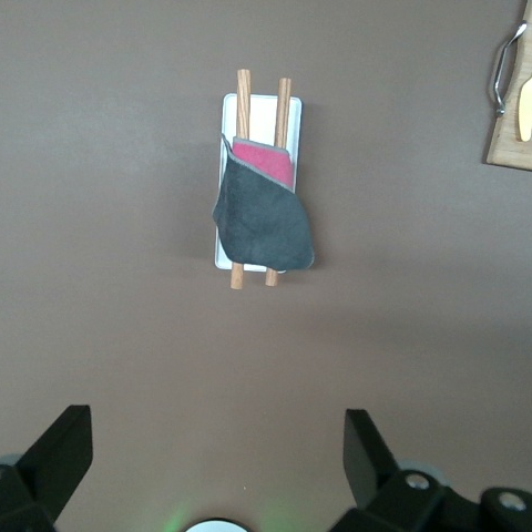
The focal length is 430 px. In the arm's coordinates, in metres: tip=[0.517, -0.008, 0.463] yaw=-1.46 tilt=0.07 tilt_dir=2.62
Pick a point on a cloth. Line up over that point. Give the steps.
Cloth: pixel (263, 217)
Where the gripper would land: (252, 268)
Error right in the picture ≈ 0.017 m
Error up in the picture ≈ 0.074 m
Picture right, in the arm's axes = (cos(yaw), sin(yaw)) = (cos(-1.46), sin(-1.46)) = (0.111, -0.994)
Picture up, in the arm's axes = (-sin(yaw), cos(yaw)) = (0.994, 0.111)
Move = error right · picture right + error up · picture up = 0.017 · (0.111, -0.994) + 0.074 · (0.994, 0.111) = (0.075, -0.009) m
Goal = tip + move = (0.517, -0.008) + (0.075, -0.009) = (0.592, -0.017) m
Distance to move = √(0.075² + (-0.009)²) = 0.076 m
Lined up before moving (within 0.02 m)? 0.076 ≥ 0.02, so no
